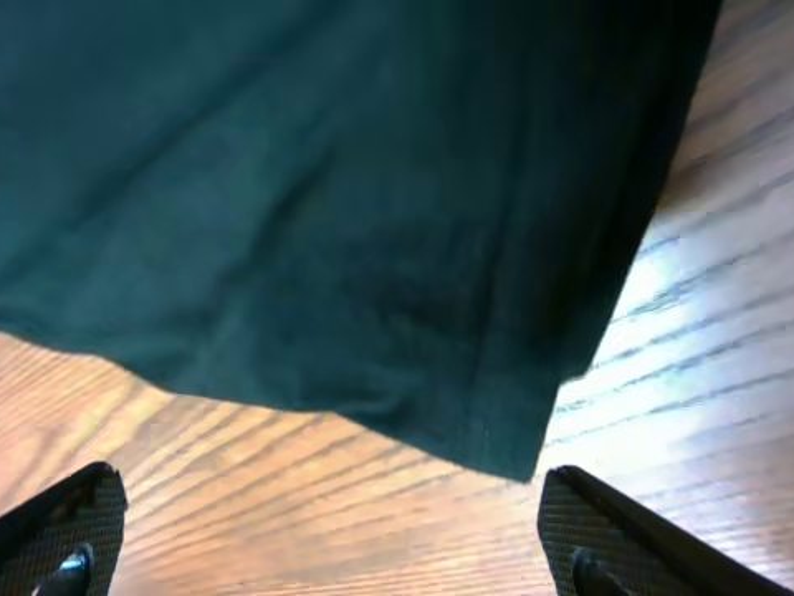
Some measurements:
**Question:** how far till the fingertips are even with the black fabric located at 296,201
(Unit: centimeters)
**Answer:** Approx. 4.3 cm.

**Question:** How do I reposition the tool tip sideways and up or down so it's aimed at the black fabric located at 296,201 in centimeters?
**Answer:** 0.8 cm left, then 4.1 cm up.

